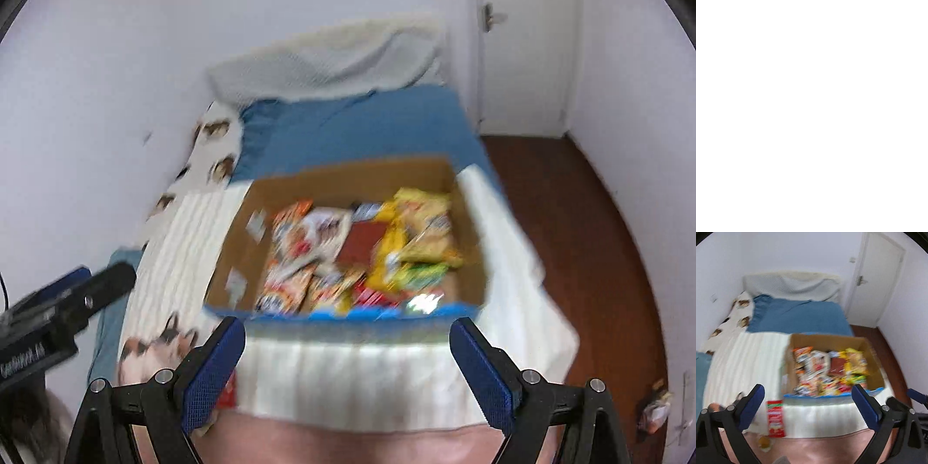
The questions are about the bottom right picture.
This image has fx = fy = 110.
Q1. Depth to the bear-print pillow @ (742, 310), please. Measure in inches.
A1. 41.2 in.

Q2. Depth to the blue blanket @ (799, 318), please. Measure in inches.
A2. 47.4 in.

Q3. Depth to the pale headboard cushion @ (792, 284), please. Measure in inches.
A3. 52.6 in.

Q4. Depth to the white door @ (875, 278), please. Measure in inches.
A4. 52.7 in.

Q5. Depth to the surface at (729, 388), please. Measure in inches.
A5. 12.4 in.

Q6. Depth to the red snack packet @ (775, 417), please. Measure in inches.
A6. 11.5 in.

